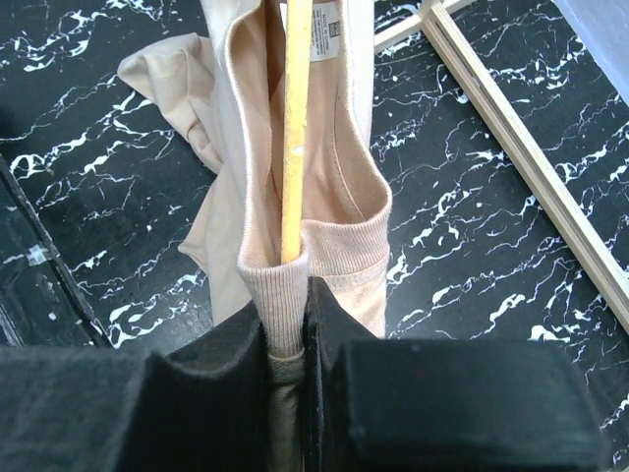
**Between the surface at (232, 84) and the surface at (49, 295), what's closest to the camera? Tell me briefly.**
The surface at (232, 84).

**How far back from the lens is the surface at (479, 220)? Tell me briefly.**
Roughly 0.471 m.

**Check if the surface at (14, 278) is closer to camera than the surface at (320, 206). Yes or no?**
no

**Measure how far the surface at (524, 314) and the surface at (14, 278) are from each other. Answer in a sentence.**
That's roughly 0.583 m.

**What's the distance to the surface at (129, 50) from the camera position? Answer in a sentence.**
It's about 0.458 m away.

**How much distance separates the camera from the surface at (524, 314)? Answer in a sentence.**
It's roughly 0.461 m from the lens.

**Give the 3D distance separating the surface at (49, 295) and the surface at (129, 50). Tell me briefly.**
0.298 m

